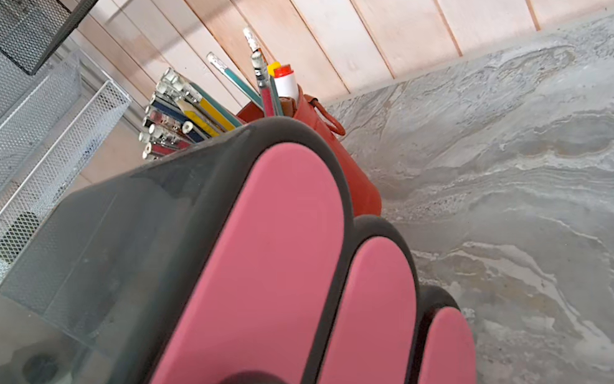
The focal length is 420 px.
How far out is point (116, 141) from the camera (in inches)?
28.66

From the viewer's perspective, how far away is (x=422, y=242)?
30.9cm

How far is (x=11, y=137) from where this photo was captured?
1.873 ft

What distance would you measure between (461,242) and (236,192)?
0.683ft

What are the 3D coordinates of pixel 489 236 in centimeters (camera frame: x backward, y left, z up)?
(-27.9, -11.6, -2.6)

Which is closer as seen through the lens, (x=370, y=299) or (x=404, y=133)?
(x=370, y=299)

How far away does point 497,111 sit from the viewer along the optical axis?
0.338m

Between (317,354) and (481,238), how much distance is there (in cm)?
18.4

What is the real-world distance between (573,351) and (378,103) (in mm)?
293

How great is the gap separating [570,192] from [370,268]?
0.173 metres

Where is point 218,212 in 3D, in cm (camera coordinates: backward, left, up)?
(-12.1, 2.7, -0.6)

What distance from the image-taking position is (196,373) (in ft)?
0.347

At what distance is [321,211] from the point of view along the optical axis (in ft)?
0.473

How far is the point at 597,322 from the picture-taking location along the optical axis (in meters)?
0.217

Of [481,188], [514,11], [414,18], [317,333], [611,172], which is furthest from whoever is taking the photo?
[414,18]

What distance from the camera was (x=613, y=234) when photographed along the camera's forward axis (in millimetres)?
235

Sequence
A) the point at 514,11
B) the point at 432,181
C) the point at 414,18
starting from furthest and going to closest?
the point at 414,18, the point at 514,11, the point at 432,181

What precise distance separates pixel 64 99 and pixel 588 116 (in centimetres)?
66.3

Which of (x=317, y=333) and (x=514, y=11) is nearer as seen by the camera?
(x=317, y=333)

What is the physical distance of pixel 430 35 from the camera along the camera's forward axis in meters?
0.447

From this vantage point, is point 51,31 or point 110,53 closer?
point 51,31

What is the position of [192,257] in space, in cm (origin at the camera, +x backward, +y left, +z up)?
(-11.4, 3.2, -1.7)

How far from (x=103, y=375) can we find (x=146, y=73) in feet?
2.189
